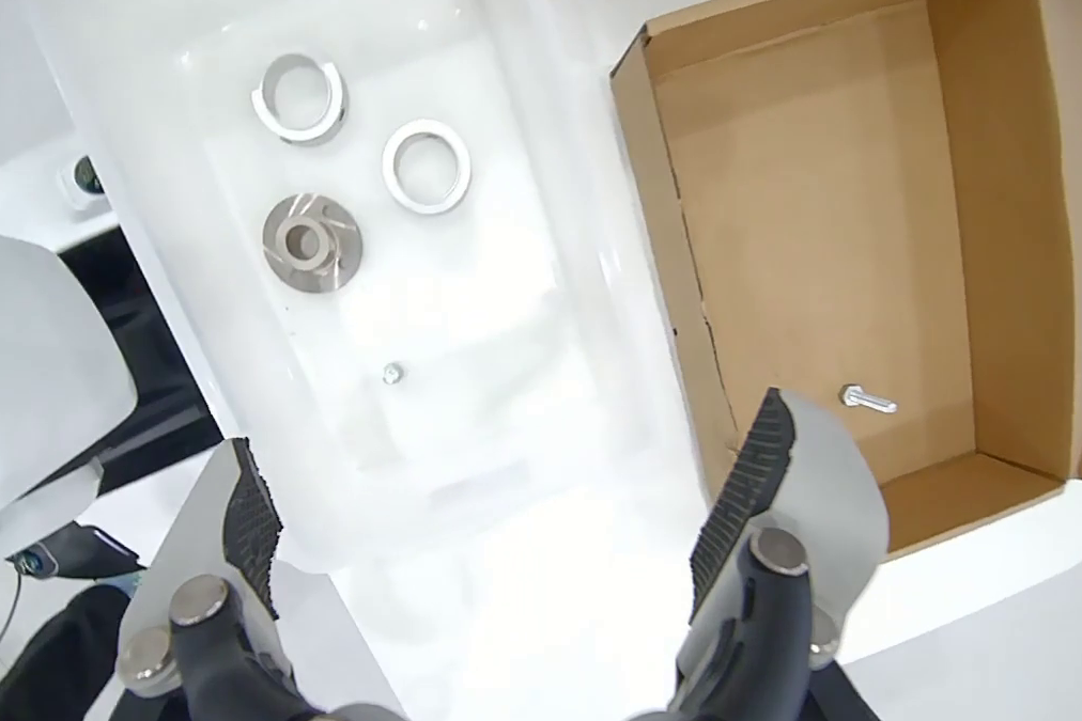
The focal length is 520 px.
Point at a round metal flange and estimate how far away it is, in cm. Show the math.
Location: (313, 241)
Opposite edges: (312, 193), (312, 292)
Size in the image = 292 − 193 = 99 px
Actual size ≈ 5.5 cm
Distance = focal length × actual size / size in the image = 520 × 5.5 / 99 = 28.9 cm
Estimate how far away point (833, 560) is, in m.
0.083
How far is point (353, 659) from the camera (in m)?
1.213
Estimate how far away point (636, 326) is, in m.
0.327
